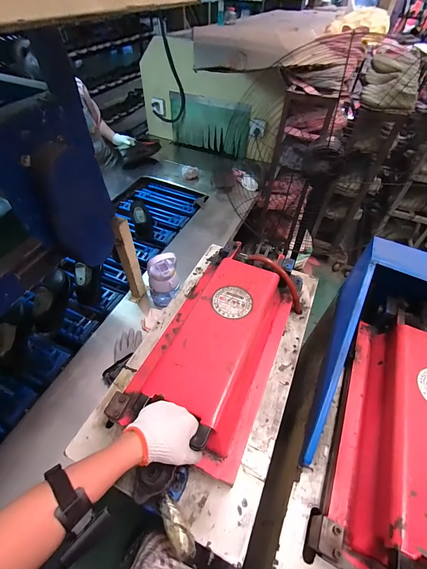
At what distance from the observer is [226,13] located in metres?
2.003

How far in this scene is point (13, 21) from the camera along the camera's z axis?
0.749 feet

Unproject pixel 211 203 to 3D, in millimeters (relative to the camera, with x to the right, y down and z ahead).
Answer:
(-12, -423, 1396)

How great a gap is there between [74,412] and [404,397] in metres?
0.808

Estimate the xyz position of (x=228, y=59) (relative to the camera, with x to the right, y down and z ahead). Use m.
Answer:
(0.071, -1.054, 1.244)

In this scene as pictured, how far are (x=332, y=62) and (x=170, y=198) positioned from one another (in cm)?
103.4

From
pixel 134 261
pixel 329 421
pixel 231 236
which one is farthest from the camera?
pixel 231 236

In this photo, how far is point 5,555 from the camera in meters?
0.282

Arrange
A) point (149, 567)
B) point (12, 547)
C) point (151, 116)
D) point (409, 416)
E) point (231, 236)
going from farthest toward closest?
point (151, 116)
point (231, 236)
point (409, 416)
point (149, 567)
point (12, 547)

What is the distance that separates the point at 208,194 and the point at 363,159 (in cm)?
93.0

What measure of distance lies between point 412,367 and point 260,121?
4.956 ft

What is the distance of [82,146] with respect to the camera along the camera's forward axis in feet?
1.945

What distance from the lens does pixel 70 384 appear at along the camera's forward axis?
784 mm

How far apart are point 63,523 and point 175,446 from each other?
0.162 m

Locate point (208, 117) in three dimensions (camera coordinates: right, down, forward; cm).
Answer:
(-3.0, -109.2, 174.1)

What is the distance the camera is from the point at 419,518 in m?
0.405

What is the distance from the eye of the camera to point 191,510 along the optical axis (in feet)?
1.639

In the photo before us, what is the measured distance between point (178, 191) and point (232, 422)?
133.0 centimetres

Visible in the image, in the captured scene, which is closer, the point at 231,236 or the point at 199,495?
the point at 199,495

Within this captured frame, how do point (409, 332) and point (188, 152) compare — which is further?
point (188, 152)

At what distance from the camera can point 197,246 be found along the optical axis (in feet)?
4.033

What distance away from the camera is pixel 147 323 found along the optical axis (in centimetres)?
92.8

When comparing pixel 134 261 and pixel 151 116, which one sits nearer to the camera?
pixel 134 261
